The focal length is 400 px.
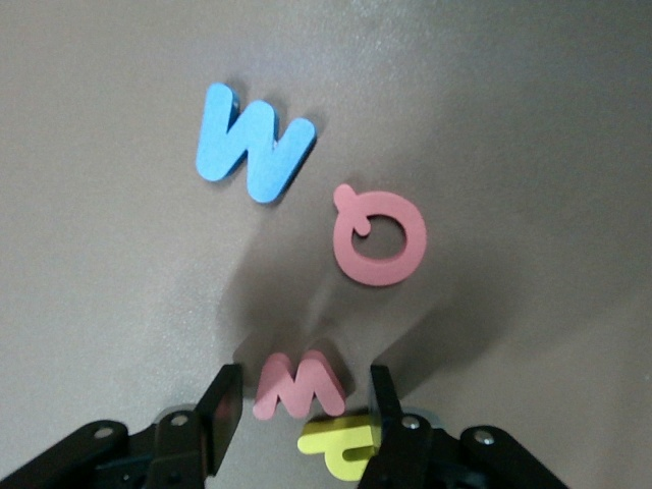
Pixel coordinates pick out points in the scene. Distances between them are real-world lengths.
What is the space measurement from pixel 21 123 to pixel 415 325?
16.4 cm

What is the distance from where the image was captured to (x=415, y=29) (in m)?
0.128

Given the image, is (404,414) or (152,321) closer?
(404,414)

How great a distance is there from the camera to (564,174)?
13.3 centimetres

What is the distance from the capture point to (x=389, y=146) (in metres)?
0.136

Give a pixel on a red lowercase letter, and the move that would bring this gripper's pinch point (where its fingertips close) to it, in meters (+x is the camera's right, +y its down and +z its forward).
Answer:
(296, 385), offset (-0.002, -0.011, -0.016)

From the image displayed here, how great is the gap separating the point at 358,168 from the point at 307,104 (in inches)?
1.10

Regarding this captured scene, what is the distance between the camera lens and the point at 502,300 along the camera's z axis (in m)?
0.143

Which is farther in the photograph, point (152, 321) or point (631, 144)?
point (152, 321)

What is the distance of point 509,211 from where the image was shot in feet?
0.449

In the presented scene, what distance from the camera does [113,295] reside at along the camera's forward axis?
156mm

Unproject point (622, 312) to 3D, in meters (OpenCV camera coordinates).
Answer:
(0.105, 0.023, 0.140)

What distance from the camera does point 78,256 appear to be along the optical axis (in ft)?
0.504

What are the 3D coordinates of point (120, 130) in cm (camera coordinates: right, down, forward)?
(-7.6, -4.3, 14.3)

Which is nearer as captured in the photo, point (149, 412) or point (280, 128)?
point (280, 128)

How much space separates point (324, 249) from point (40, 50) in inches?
4.85

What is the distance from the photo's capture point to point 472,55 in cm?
12.8
